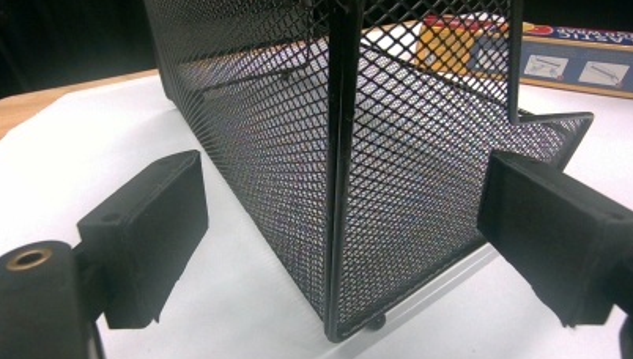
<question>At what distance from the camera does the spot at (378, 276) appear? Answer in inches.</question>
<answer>5.7 inches</answer>
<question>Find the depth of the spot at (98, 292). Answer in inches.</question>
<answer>2.5 inches</answer>
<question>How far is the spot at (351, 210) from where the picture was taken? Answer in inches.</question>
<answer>4.3 inches</answer>
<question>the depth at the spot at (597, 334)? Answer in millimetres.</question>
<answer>168 millimetres</answer>
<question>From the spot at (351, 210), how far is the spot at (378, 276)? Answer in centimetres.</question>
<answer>5.0 centimetres</answer>
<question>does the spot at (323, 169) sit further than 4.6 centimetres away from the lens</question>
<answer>yes</answer>
